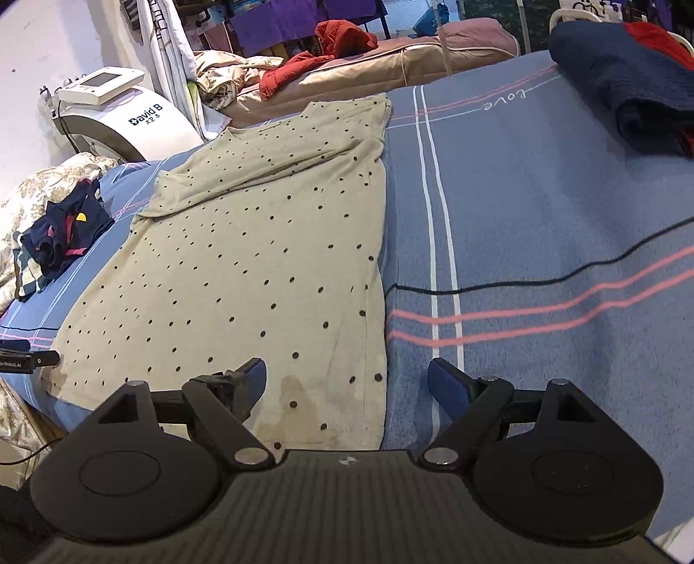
range to the spot at (153, 326): 25.1 cm
closer to camera (the spot at (359, 54) vs the spot at (552, 54)): The spot at (552, 54)
nearest pick (the spot at (550, 345), the spot at (334, 344)): The spot at (550, 345)
viewer distance to the spot at (129, 129): 86.1 cm
dist the spot at (485, 273) to the spot at (359, 54): 128.0 cm
3D dist the spot at (550, 345) to the spot at (153, 326): 30.2 cm
